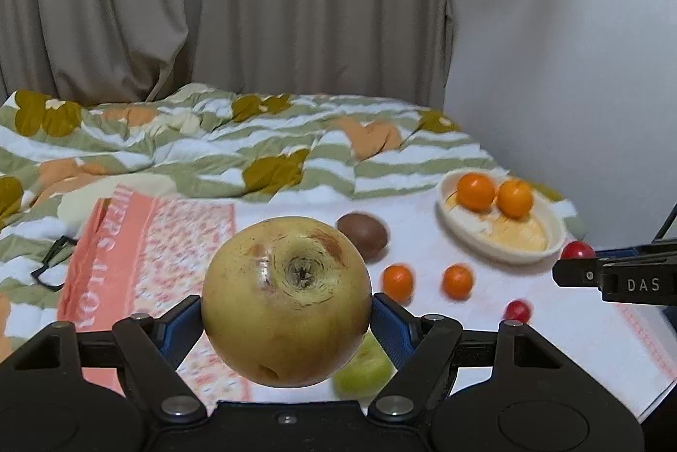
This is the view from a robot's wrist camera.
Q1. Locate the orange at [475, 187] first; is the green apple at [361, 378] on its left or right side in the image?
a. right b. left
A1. b

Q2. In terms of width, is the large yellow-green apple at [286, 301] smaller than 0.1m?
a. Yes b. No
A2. a

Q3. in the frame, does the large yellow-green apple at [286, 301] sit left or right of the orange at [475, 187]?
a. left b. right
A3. a

